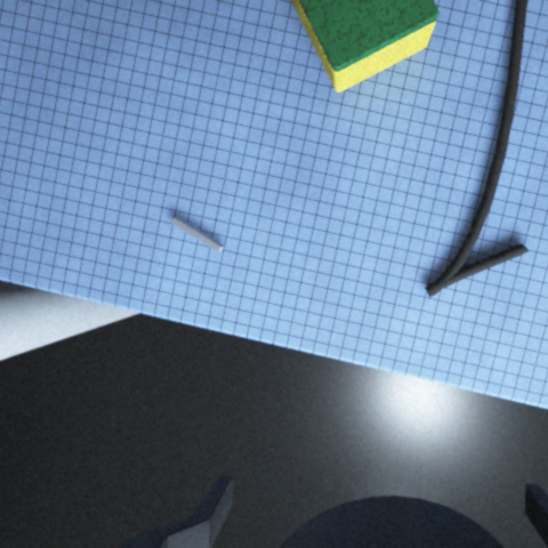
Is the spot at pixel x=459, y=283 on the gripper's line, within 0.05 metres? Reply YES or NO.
NO
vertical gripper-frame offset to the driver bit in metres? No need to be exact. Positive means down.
-0.10
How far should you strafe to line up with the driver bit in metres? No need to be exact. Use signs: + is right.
-0.10
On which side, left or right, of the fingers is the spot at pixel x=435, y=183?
right
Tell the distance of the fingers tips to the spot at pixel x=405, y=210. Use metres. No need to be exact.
0.16
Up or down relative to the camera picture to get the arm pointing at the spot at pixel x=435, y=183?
up
